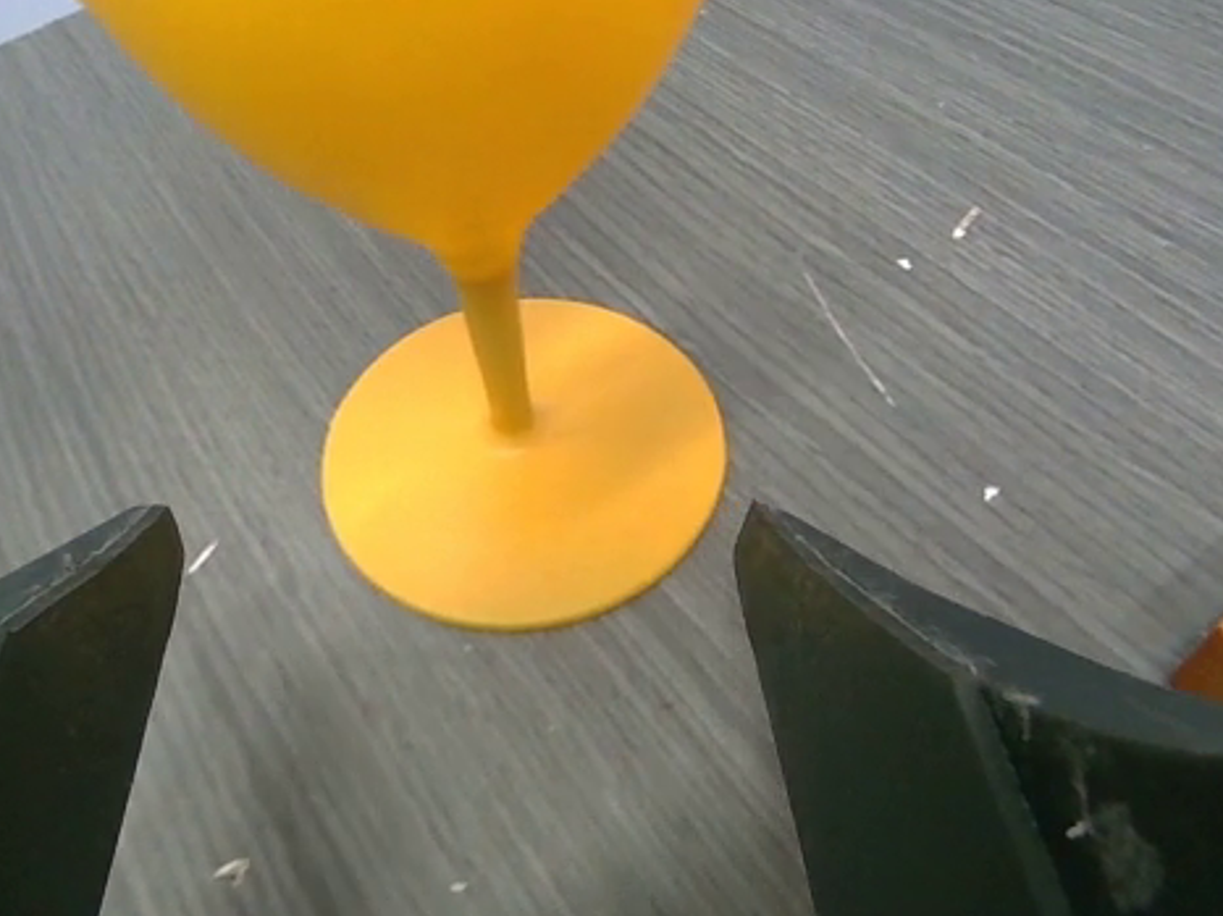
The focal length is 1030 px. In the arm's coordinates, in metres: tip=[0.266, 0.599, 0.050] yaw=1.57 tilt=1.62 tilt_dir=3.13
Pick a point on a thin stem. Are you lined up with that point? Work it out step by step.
Thin stem: at (486, 297)
Going straight down, the gripper lands at: (453, 531)
Error right in the picture ≈ 0.007 m
Error up in the picture ≈ 0.027 m
Picture right, in the arm's axes = (cos(yaw), sin(yaw)) = (cos(1.57), sin(1.57)) = (0.001, 1.000)
Picture up, in the arm's axes = (-sin(yaw), cos(yaw)) = (-1.000, 0.001)
Move = error right · picture right + error up · picture up = 0.007 · (0.001, 1.000) + 0.027 · (-1.000, 0.001) = (-0.027, 0.007) m
Goal = tip + move = (0.266, 0.599) + (-0.027, 0.007) = (0.239, 0.606) m
Length of the move = √((-0.027)² + 0.007²) = 0.028 m
Lined up (within 0.02 m)? 0.028 ≥ 0.02, so no
